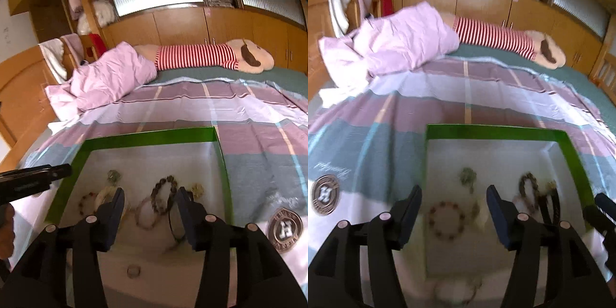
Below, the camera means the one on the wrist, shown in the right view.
depth at the green-rimmed box at pixel x=492, y=135: 10 inches.
estimated 3D distance, the green-rimmed box at pixel x=492, y=135 to pixel x=364, y=126: 11 inches.
lens-to-pixel x=493, y=197 distance: 4 inches.
real distance pixel x=493, y=197 to pixel x=458, y=269: 6 inches.
pixel x=364, y=126 observed depth: 11 inches.
pixel x=367, y=147 distance to camera: 10 inches.
depth to pixel x=534, y=217: 9 inches.
camera range to pixel x=543, y=120: 15 inches.
